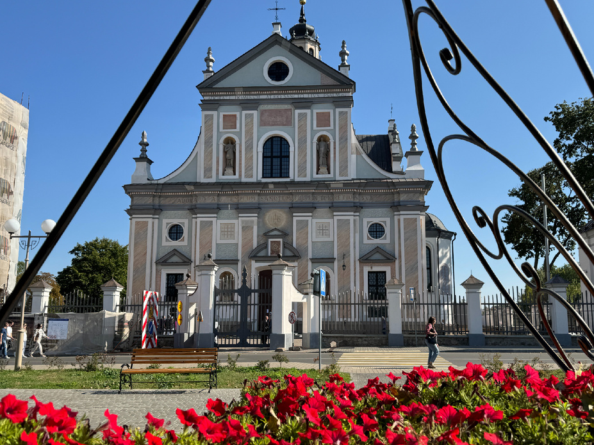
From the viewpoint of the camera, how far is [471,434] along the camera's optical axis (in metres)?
2.33

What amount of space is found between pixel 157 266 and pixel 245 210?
543 cm

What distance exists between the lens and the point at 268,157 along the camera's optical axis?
94.9 feet

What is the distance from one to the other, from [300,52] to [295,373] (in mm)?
22528

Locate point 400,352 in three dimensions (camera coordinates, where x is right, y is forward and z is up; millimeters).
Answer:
(3456, 16904, -4326)

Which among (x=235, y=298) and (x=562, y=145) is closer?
(x=235, y=298)

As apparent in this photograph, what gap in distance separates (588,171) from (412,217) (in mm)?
12475

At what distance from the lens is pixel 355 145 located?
28.6 m

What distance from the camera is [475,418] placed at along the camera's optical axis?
2.33 meters

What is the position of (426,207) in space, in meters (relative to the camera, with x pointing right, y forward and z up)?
(6.81, 26.97, 0.77)

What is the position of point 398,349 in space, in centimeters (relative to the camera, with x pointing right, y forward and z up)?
(361, 1799, -451)

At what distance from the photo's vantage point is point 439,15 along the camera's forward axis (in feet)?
7.58

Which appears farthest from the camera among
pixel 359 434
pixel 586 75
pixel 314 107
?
pixel 314 107

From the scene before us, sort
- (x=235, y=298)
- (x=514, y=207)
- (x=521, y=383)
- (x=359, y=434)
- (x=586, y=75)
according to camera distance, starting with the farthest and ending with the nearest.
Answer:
(x=235, y=298) → (x=521, y=383) → (x=514, y=207) → (x=359, y=434) → (x=586, y=75)

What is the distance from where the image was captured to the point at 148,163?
29168 mm

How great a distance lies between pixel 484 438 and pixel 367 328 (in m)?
19.7

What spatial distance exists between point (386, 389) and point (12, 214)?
111 ft

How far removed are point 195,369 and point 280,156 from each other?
20.8m

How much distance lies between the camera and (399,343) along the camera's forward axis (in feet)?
63.4

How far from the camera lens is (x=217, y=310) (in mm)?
20285

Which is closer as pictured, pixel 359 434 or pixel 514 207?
pixel 359 434

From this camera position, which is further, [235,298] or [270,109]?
[270,109]

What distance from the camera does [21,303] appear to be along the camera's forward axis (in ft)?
50.8
